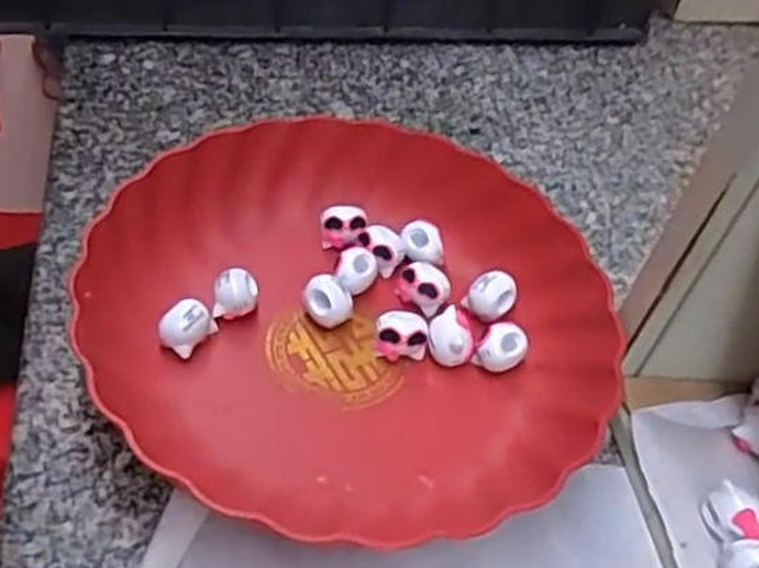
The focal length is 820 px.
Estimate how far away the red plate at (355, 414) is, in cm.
39.5
